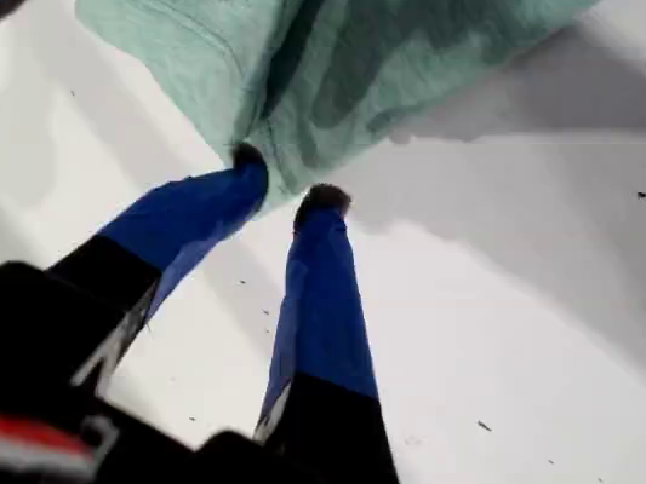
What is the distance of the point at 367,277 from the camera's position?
0.206m

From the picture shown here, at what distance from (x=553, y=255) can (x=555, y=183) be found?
0.020 m

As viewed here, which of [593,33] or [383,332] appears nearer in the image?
[593,33]

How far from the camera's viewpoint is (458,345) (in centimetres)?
19.5

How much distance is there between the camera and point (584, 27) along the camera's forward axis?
0.134 metres

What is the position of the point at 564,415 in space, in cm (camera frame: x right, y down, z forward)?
(7.2, 5.2, 18.2)

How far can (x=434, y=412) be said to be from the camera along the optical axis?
0.702 ft

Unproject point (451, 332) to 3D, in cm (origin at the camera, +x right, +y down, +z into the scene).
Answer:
(4.2, 2.9, 19.4)

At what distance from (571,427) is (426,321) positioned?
0.173 feet

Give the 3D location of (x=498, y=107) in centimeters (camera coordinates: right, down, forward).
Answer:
(4.4, -3.4, 15.2)

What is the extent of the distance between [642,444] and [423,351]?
6.8cm

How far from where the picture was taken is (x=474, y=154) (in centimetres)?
16.2

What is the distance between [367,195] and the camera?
0.190 metres

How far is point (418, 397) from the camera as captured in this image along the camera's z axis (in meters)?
0.216

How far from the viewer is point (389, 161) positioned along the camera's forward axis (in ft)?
0.588

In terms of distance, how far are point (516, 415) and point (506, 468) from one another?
0.083 feet

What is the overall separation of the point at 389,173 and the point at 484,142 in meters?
0.032

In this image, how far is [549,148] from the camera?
150 millimetres

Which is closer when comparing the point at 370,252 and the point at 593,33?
the point at 593,33
